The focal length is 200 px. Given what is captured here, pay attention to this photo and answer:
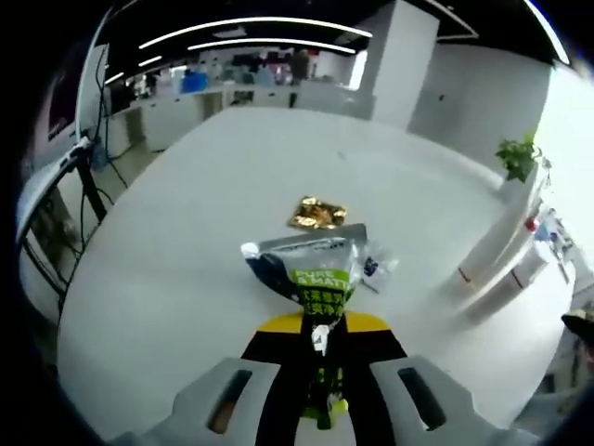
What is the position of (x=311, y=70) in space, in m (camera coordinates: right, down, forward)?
(-0.090, -2.986, 2.822)

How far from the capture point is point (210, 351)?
0.12 m

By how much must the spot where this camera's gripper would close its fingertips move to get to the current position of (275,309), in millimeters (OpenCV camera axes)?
(-33, 20, 34)

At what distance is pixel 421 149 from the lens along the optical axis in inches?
27.53

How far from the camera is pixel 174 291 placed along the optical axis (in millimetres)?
146

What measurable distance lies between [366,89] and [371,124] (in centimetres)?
195.5

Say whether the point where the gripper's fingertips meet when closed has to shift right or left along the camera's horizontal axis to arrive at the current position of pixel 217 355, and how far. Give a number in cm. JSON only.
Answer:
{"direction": "left", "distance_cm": 7.5}

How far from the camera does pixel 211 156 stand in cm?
34.3

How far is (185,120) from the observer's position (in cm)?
164.4

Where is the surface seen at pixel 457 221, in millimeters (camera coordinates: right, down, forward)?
(283, -15, 322)

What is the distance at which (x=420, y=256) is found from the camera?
0.767ft

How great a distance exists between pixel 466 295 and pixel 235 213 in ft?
1.07

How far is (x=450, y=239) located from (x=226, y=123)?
0.69 m

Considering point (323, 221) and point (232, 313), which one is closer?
point (232, 313)

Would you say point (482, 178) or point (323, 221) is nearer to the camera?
point (323, 221)

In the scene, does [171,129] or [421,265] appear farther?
[171,129]

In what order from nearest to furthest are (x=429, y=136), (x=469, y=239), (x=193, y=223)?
1. (x=193, y=223)
2. (x=469, y=239)
3. (x=429, y=136)

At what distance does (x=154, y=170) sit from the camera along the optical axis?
28.6 cm

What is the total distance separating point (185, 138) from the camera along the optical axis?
16.37 inches

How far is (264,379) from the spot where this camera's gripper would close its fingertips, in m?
0.08

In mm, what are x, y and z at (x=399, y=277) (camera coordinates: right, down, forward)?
(95, 55, 206)

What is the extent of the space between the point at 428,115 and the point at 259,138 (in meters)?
3.04

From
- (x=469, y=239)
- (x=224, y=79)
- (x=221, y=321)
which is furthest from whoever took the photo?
(x=224, y=79)

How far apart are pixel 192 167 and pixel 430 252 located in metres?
0.42

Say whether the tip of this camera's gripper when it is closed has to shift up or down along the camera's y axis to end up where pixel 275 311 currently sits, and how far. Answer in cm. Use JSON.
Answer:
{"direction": "down", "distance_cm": 2.1}

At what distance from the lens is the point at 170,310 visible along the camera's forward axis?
0.429 ft

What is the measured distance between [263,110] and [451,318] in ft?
3.02
